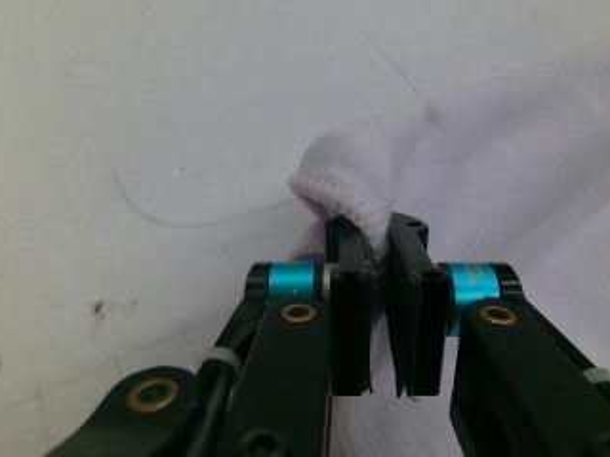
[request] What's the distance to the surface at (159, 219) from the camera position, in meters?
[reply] 0.149 m.
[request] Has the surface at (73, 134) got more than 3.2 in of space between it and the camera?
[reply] Yes.
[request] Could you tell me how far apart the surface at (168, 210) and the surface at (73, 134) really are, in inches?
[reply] 2.1 in.
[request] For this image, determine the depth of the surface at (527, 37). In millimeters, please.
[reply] 255 mm.
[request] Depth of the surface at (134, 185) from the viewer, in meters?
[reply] 0.156 m.
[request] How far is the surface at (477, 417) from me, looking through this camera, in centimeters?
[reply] 6.8 cm.
